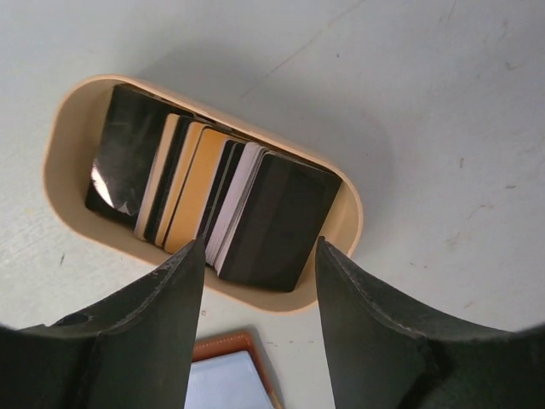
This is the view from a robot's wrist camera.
My fingers vs the oval tan tray seen at (x=83, y=108): how far apart, left to right?
10.6 cm to the left

Report the distance the oval tan tray seen at (x=83, y=108) lies ahead of the fingertips along the gripper's heading.
about 10.2 cm

